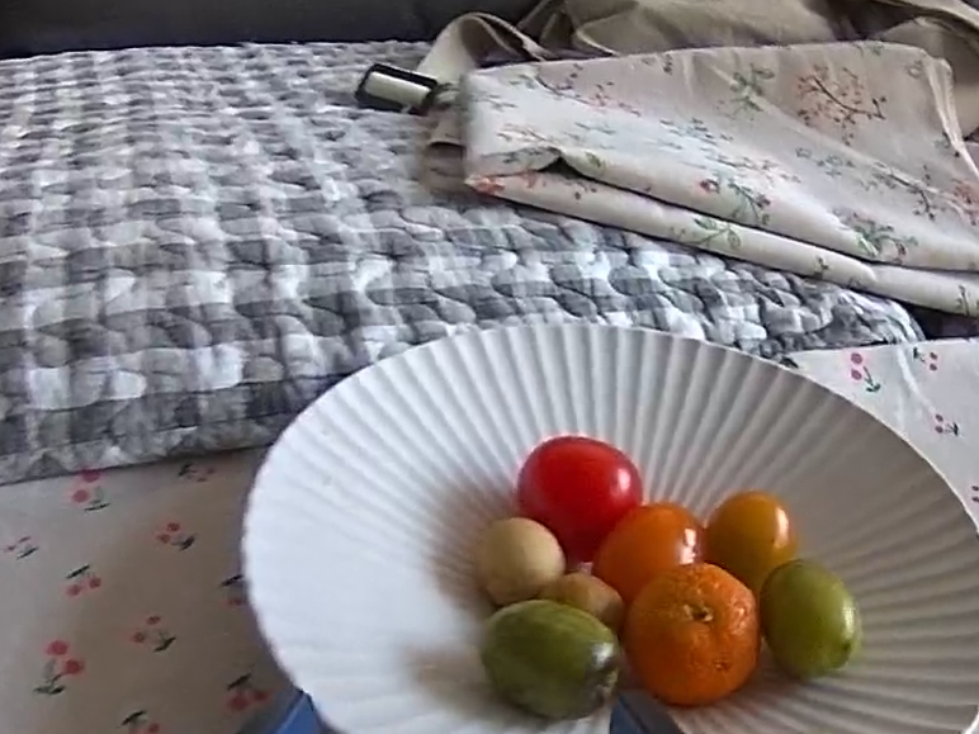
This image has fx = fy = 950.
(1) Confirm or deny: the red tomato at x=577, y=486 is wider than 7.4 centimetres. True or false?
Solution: False
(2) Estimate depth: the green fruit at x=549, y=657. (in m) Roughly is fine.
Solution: 0.23 metres
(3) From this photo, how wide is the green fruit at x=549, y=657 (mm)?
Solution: 34 millimetres
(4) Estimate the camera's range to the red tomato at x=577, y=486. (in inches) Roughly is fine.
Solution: 11 inches
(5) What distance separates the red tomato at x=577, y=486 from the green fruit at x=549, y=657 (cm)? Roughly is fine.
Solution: 7 centimetres
